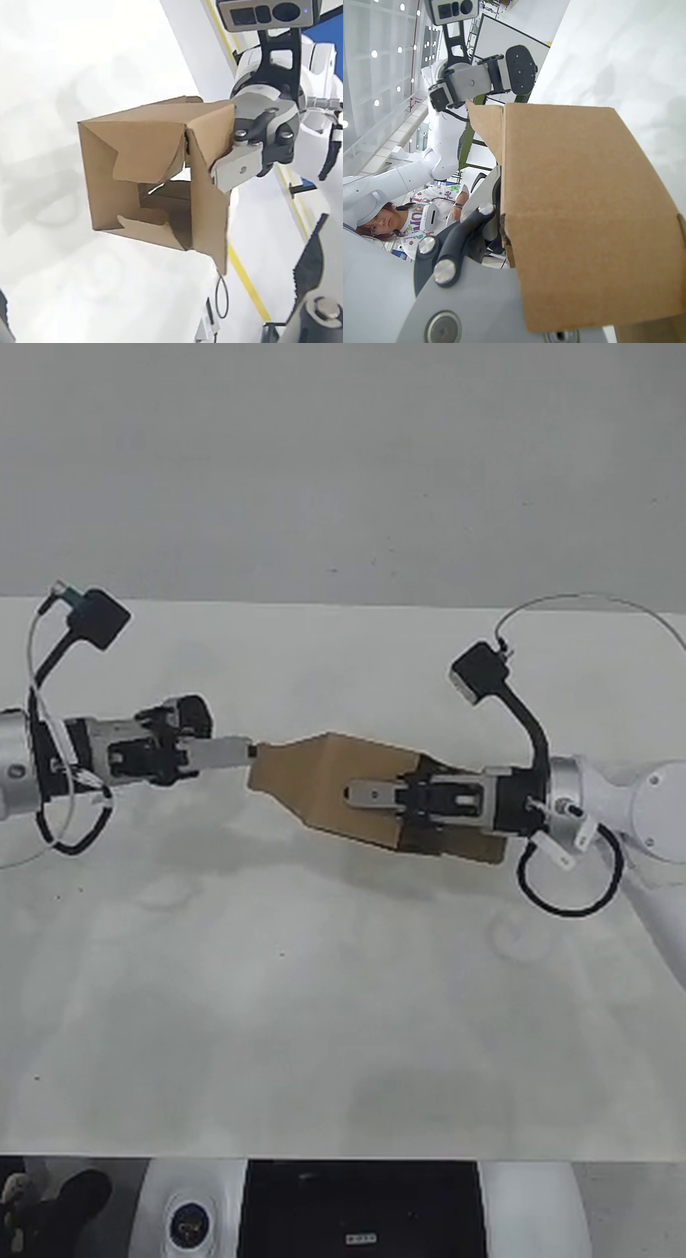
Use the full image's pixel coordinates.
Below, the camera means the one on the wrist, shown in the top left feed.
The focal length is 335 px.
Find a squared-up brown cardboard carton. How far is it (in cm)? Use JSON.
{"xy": [132, 161], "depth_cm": 20.3}
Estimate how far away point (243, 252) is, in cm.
221.1
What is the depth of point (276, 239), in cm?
273.1
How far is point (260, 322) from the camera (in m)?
2.18
